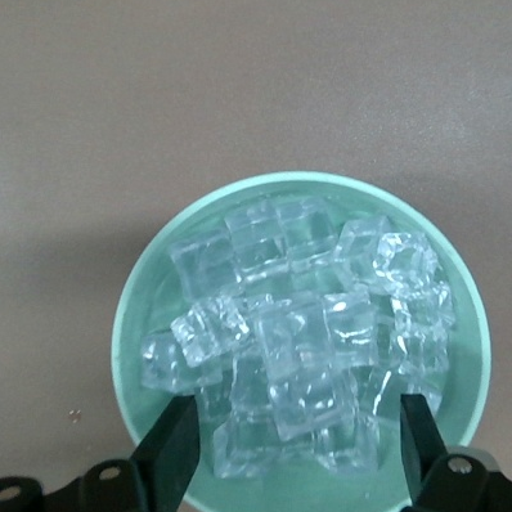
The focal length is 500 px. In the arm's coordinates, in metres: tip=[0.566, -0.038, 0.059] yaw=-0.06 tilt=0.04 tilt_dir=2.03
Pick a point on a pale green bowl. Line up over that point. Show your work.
Pale green bowl: pixel (300, 502)
Going straight down, the gripper lands at: (304, 381)
Error right in the image ≈ -0.001 m
Error up in the image ≈ -0.048 m
Image right, in the arm's axes = (cos(yaw), sin(yaw)) = (cos(-0.06), sin(-0.06)) = (0.998, -0.060)
Image up, in the arm's axes = (-sin(yaw), cos(yaw)) = (0.060, 0.998)
Move = error right × image right + error up × image up = -0.001 × (0.998, -0.060) + (-0.048) × (0.060, 0.998) = (-0.004, -0.048) m
Goal = tip + move = (0.566, -0.038) + (-0.004, -0.048) = (0.562, -0.086) m
Length of the move = √((-0.004)² + (-0.048)²) = 0.048 m
Lined up before the move (within 0.02 m)? 0.048 ≥ 0.02, so no
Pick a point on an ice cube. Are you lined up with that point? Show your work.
Ice cube: pixel (309, 232)
Going straight down, the gripper lands at: (304, 381)
Error right in the image ≈ 0.004 m
Error up in the image ≈ 0.058 m
Image right, in the arm's axes = (cos(yaw), sin(yaw)) = (cos(-0.06), sin(-0.06)) = (0.998, -0.060)
Image up, in the arm's axes = (-sin(yaw), cos(yaw)) = (0.060, 0.998)
Move = error right × image right + error up × image up = 0.004 × (0.998, -0.060) + 0.058 × (0.060, 0.998) = (0.007, 0.058) m
Goal = tip + move = (0.566, -0.038) + (0.007, 0.058) = (0.573, 0.020) m
Length of the move = √(0.007² + 0.058²) = 0.058 m
Lined up (within 0.02 m)? 0.058 ≥ 0.02, so no
